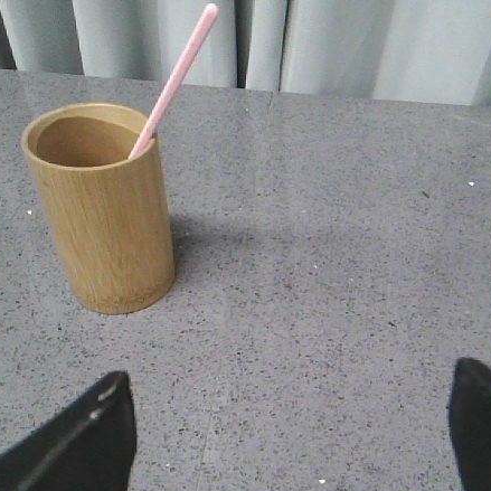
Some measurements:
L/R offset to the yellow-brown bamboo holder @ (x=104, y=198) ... Left: 11.5cm
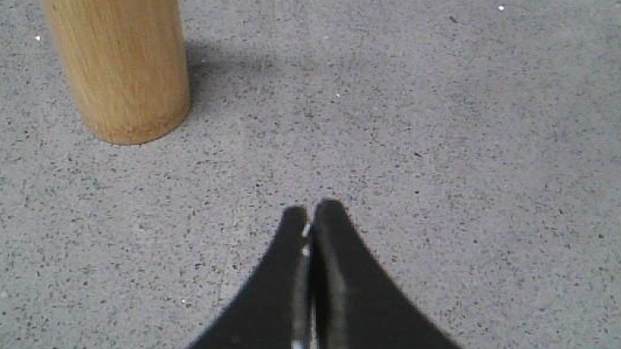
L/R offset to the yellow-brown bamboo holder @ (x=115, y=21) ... Left: 11.5cm
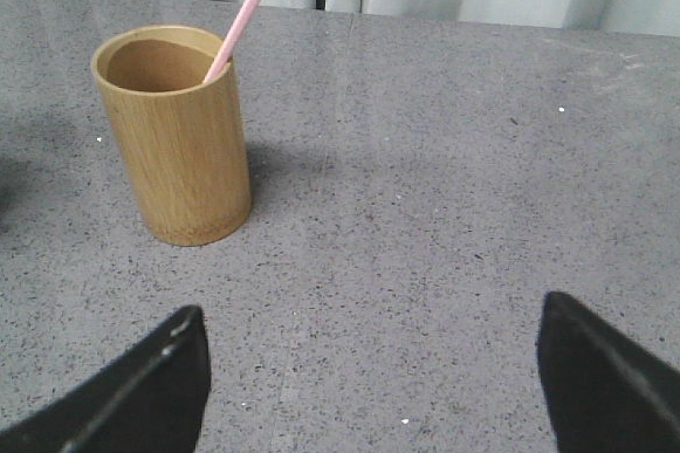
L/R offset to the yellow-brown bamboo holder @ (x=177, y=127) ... Left: 11.5cm
